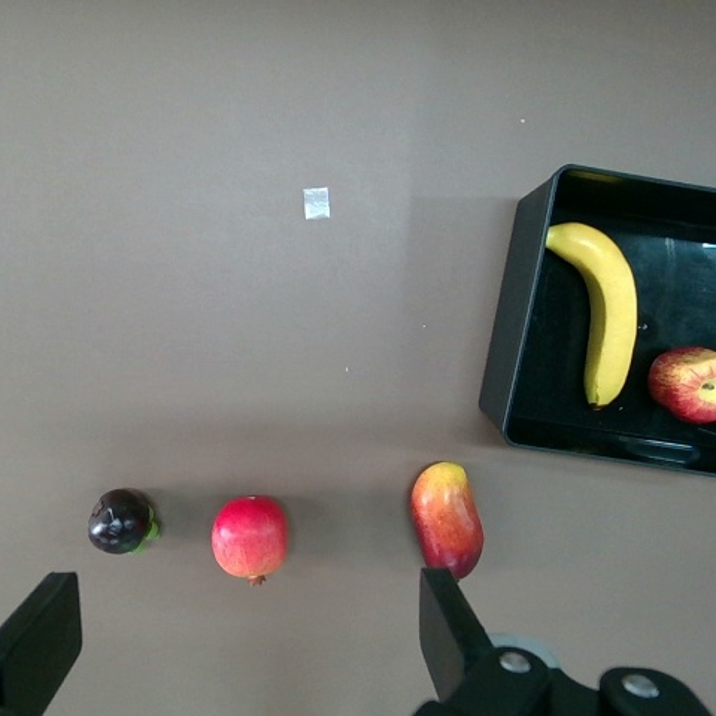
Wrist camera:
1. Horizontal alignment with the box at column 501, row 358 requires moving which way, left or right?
right
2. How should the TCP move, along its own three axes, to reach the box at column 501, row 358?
right by 20.9 cm, up by 3.4 cm and forward by 38.1 cm
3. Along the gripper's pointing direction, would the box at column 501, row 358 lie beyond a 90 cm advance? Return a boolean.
false
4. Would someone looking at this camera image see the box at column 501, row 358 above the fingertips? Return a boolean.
true
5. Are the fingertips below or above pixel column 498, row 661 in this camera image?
above
